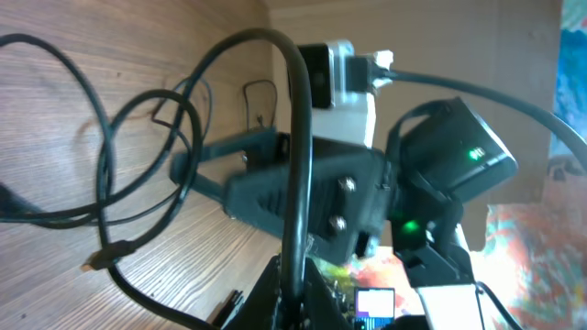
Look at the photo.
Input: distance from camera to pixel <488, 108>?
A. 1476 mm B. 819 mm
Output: B. 819 mm
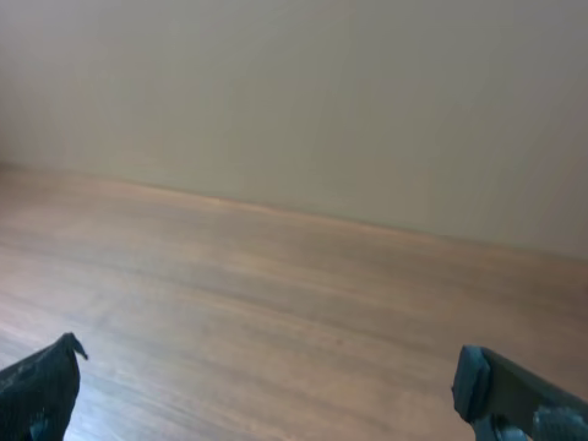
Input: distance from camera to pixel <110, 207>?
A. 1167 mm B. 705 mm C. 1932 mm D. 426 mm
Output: B. 705 mm
